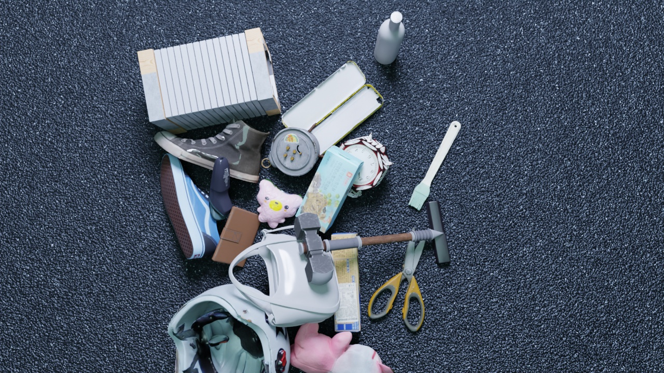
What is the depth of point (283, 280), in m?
0.89
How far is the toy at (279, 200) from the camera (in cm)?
103.2
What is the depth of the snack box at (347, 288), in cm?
101.9
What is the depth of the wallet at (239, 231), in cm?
102.2
